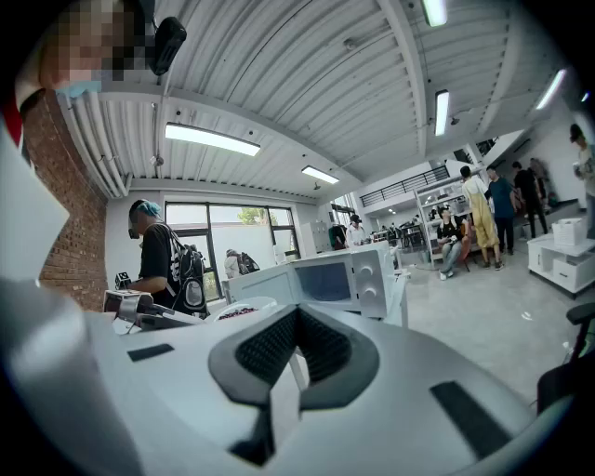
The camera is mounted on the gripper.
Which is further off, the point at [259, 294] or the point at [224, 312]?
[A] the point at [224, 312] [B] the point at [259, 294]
B
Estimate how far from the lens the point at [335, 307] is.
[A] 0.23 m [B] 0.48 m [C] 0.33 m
B
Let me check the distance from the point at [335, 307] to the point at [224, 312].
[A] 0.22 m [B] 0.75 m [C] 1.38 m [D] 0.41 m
D
